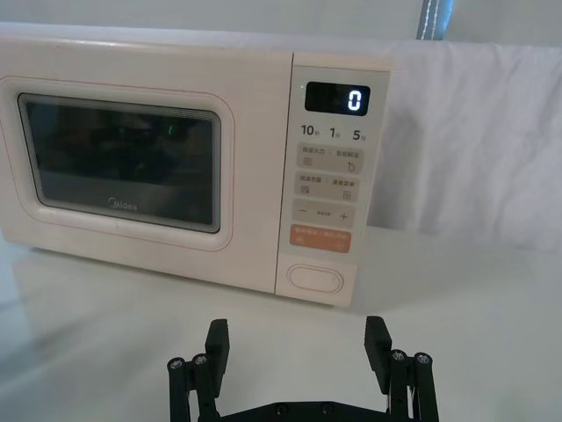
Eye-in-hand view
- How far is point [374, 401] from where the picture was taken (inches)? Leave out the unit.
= 10.9
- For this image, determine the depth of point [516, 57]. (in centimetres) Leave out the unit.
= 53.5
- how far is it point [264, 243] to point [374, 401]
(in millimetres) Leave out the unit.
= 169
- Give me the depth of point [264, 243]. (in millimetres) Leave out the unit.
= 351
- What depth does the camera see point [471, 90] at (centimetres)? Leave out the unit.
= 56.2
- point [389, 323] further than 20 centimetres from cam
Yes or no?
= yes
